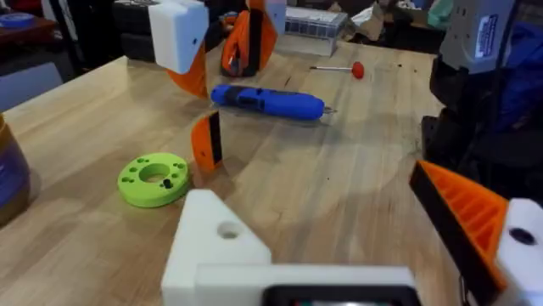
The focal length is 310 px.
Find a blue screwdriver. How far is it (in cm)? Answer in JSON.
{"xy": [267, 101], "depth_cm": 53.6}
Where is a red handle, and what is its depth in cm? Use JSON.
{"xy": [356, 70], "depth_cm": 71.0}
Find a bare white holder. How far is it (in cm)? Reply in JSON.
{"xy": [216, 247], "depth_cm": 11.9}
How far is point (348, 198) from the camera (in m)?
0.40
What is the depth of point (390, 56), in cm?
83.6
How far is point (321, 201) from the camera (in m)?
0.40
